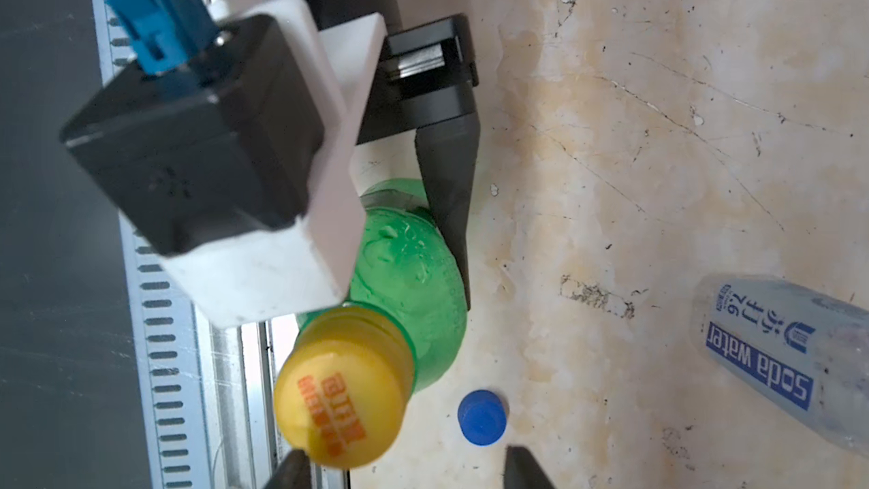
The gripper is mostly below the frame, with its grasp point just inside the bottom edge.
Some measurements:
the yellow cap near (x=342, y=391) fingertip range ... 0.9 inches
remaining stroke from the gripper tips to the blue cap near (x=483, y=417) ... 6.4 inches
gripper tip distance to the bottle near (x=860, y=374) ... 9.3 inches
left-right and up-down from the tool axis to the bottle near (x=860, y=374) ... 8.1 inches right, then 2.5 inches down
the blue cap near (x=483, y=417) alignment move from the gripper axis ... 1.9 inches right, then 6.4 inches down
